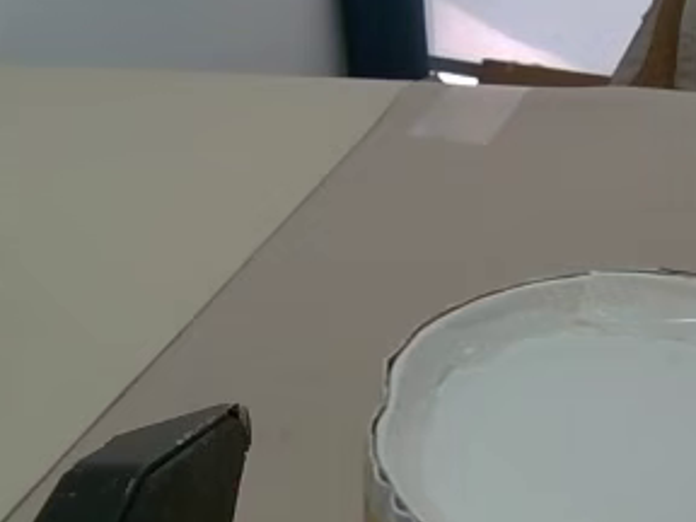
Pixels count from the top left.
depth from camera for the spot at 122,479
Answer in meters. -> About 0.076 m
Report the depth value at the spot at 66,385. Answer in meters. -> About 0.417 m
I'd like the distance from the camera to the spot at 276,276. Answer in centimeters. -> About 48.6 cm
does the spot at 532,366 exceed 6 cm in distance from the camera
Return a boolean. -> True
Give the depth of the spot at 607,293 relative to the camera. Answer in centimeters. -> About 10.6 cm
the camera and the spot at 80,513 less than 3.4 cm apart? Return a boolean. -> False
